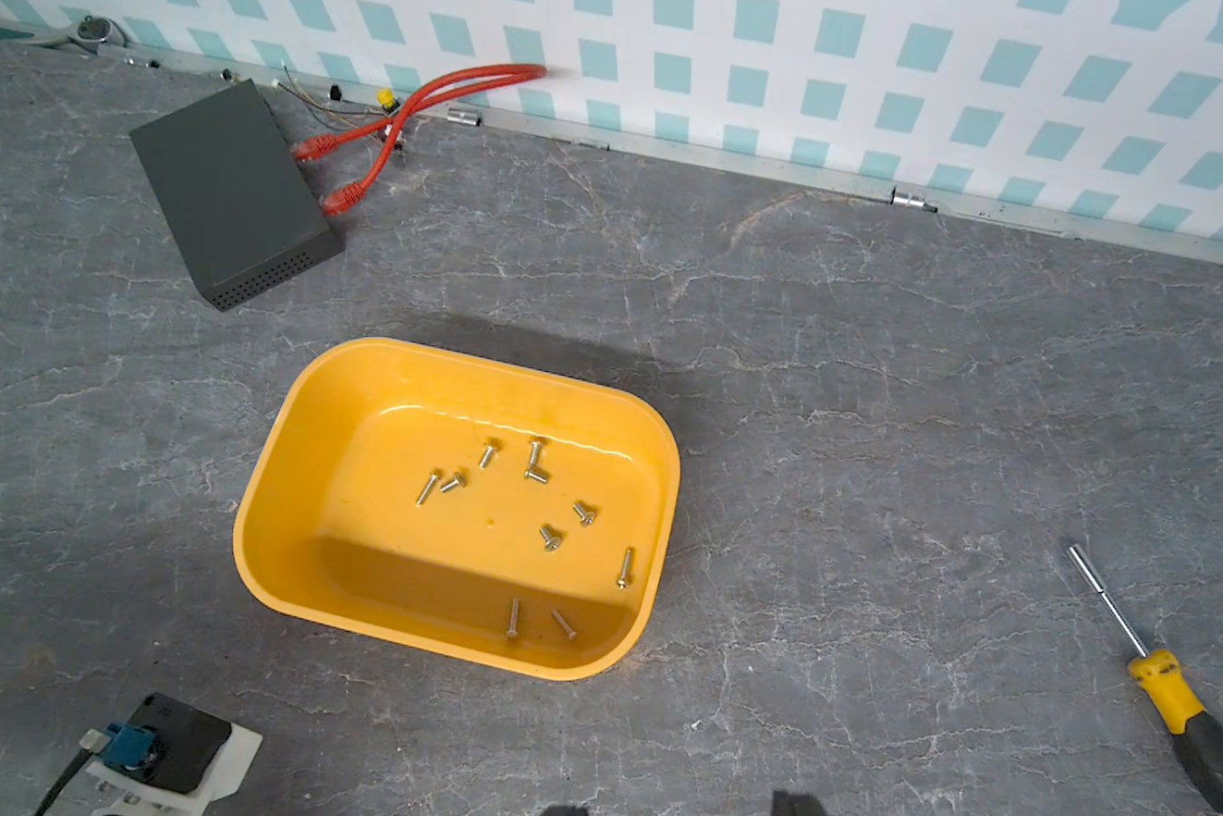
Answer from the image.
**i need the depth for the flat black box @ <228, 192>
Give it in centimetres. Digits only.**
46.7

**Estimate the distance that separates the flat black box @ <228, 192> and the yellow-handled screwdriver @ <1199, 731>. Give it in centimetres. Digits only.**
74.3

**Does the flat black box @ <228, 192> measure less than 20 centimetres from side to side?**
yep

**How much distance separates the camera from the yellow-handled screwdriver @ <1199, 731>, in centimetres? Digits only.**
37.3

